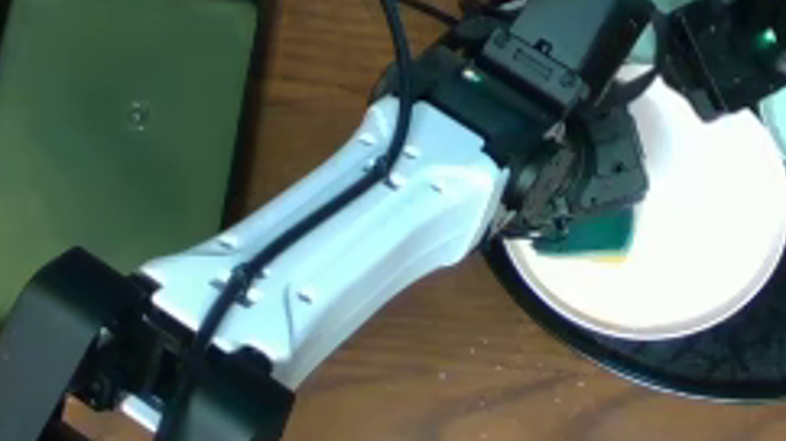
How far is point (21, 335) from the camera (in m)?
0.466
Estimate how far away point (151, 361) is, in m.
0.488
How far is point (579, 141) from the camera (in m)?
0.762
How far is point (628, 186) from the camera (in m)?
0.792
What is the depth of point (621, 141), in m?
0.794
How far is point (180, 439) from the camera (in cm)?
45.2
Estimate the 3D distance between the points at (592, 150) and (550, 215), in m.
0.045
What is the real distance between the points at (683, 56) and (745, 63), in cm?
3.6
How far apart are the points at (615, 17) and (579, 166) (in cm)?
9.5
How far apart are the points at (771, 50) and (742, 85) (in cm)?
3.2
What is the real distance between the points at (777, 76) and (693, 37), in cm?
5.3
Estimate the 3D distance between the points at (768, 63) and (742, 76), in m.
0.018
